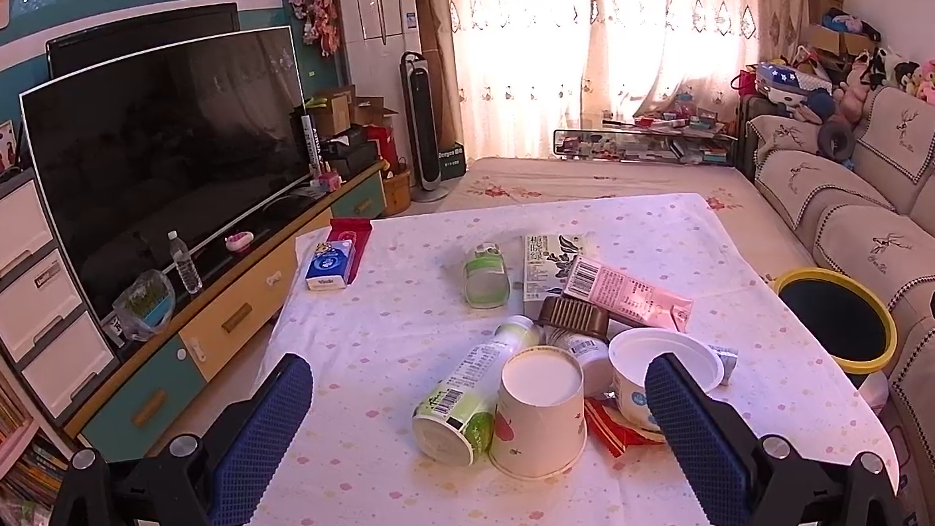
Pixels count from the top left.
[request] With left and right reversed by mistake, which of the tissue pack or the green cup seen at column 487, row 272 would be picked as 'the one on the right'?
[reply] The tissue pack
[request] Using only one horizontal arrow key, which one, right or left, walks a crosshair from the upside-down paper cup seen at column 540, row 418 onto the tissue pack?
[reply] Left
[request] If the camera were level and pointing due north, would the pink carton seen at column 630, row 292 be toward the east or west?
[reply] East
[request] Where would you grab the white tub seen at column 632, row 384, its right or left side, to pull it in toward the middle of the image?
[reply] Left
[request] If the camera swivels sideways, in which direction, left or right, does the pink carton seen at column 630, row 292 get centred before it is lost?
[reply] Right
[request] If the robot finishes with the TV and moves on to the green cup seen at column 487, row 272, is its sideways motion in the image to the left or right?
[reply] Right
